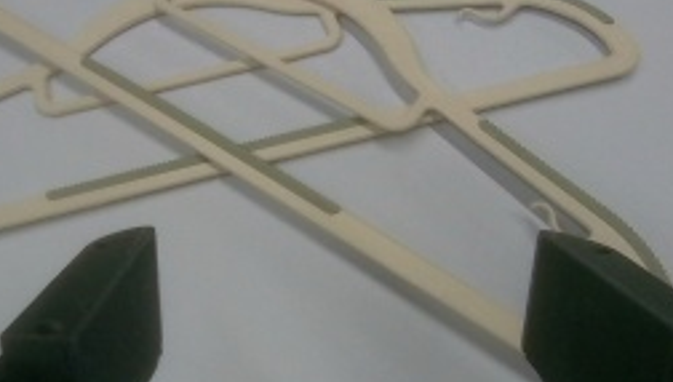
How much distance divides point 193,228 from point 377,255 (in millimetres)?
78

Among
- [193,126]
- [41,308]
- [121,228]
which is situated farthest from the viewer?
[193,126]

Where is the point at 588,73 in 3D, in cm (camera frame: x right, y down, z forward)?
(11.8, -5.5, 28.7)

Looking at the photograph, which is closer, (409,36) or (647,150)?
(647,150)

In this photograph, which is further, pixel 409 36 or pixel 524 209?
pixel 409 36

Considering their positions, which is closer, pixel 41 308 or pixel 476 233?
pixel 41 308

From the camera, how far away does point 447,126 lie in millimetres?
271

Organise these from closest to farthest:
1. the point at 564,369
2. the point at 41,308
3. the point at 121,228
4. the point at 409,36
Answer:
the point at 41,308 → the point at 564,369 → the point at 121,228 → the point at 409,36

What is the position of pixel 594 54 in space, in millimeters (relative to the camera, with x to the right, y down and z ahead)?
(125, -66, 297)

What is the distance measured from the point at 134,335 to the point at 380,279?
158 millimetres

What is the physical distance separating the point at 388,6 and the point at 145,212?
16.4cm

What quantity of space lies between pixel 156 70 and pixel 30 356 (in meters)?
0.242

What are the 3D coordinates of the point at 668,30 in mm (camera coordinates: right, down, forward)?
(165, -79, 307)

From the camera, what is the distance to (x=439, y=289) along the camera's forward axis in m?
0.230

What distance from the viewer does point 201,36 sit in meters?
0.297

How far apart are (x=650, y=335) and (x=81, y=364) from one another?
70mm

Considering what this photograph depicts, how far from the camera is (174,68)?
28.5 centimetres

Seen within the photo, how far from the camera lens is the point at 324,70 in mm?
287

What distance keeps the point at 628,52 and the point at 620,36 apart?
0.034 feet

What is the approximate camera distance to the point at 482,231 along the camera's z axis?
0.803 feet

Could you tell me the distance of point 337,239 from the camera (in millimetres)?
240

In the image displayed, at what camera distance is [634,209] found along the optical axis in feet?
0.829

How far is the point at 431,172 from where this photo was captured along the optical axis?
0.849 feet
